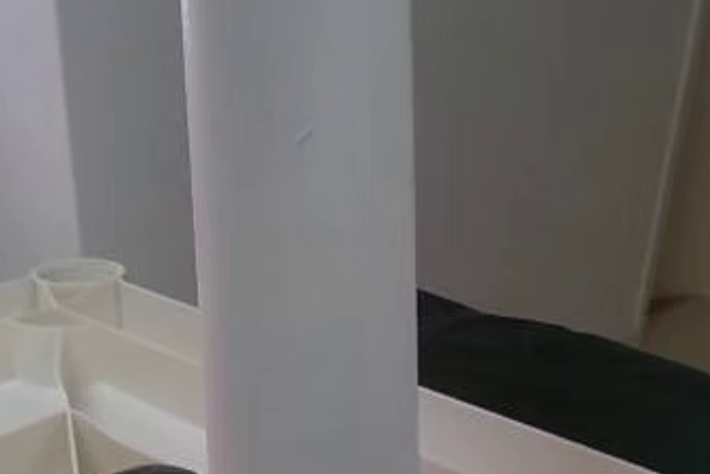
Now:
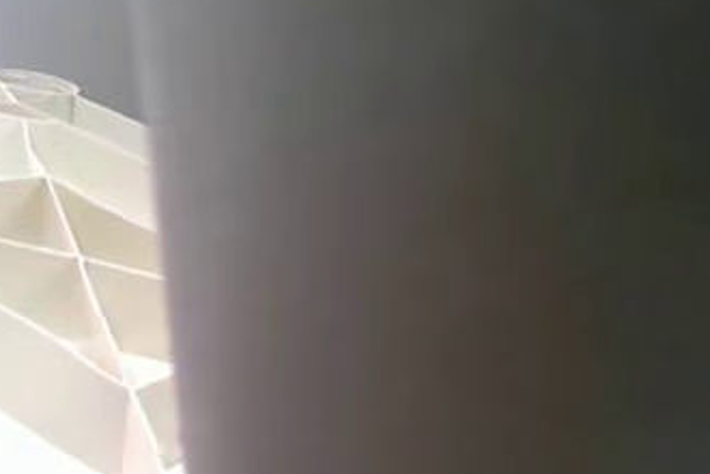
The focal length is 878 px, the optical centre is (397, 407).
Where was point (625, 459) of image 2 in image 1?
out of view
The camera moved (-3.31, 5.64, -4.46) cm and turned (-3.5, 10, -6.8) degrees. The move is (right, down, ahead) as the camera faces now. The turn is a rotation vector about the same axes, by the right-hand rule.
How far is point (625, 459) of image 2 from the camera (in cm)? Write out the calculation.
Match in image 1: out of view, so can't triangulate
Estimated depth ≈ 5.4 cm
